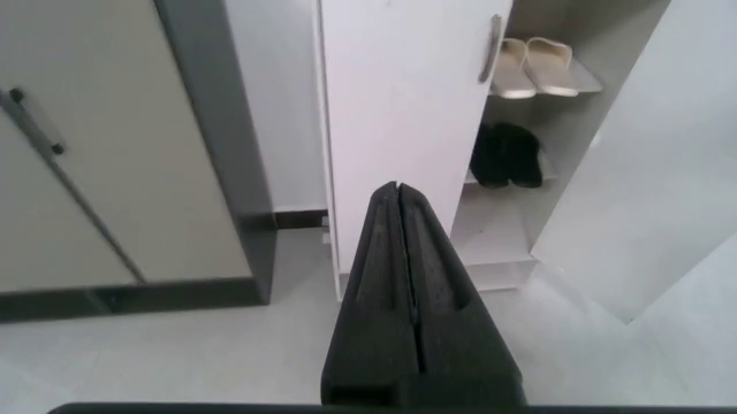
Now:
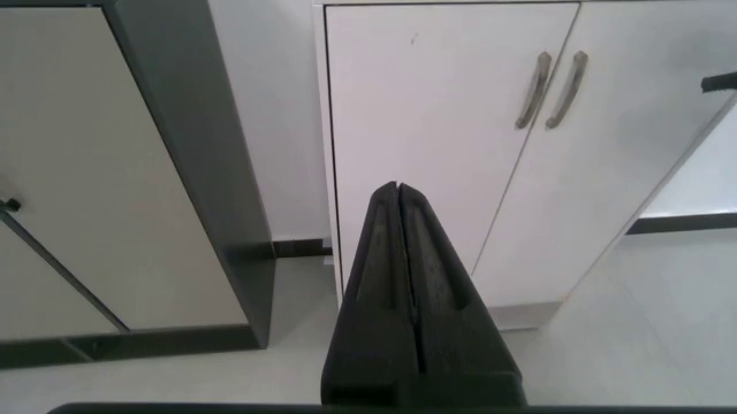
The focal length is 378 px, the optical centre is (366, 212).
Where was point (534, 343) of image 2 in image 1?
[514, 302]
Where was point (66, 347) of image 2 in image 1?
[88, 299]
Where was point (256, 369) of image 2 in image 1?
[259, 324]
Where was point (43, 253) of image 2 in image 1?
[78, 199]
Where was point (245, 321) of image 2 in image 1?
[250, 274]
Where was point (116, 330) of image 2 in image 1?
[134, 281]
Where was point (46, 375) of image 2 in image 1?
[70, 328]
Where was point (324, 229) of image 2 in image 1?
[321, 201]
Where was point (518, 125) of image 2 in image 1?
[480, 80]
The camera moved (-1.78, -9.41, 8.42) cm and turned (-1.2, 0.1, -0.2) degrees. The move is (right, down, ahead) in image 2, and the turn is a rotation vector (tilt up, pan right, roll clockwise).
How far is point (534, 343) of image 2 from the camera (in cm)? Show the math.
Match in image 1: (514, 302)
Lens distortion: small
Corrected for the turn = (514, 302) rotated by (1.2, -0.1, 0.2) degrees = (512, 294)
Parallax in y = 294 − 343 = -49 px
Pixels from centre = 294 − 212 = 82 px
Depth = (focal length × move down − pixels from centre × move ahead) ÷ parallax = (378 × (-9.41) − 82 × 8.42) ÷ (-49) = (-3556.98 − 690.44) ÷ (-49) = -4247.42 ÷ (-49) = 86.7 cm
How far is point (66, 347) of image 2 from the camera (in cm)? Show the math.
Match in image 1: (88, 299)
Lens distortion: small
Corrected for the turn = (88, 299) rotated by (1.2, -0.1, 0.2) degrees = (88, 290)
Parallax in y = 290 − 347 = -57 px
Pixels from centre = 290 − 212 = 78 px
Depth = (focal length × move down − pixels from centre × move ahead) ÷ parallax = (378 × (-9.41) − 78 × 8.42) ÷ (-57) = (-3556.98 − 656.76) ÷ (-57) = -4213.74 ÷ (-57) = 73.9 cm
